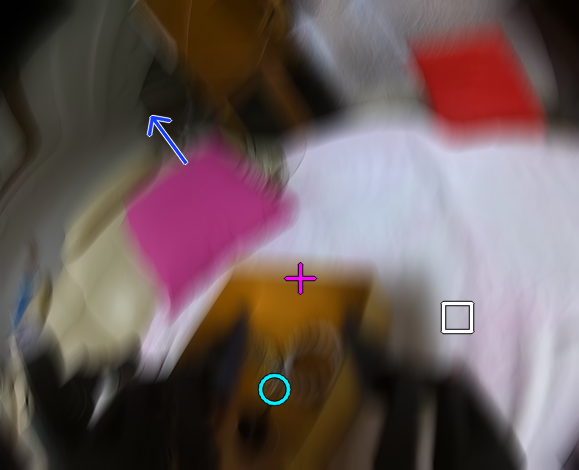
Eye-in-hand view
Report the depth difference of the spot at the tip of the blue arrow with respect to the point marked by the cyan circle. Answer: Approximately 285.5 cm.
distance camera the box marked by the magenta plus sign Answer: 21.9 cm or so.
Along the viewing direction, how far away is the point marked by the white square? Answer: It's roughly 14.8 cm from the lens.
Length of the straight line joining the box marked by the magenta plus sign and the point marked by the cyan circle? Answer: roughly 11.7 cm
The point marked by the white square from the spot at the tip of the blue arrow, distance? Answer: Around 488.7 cm.
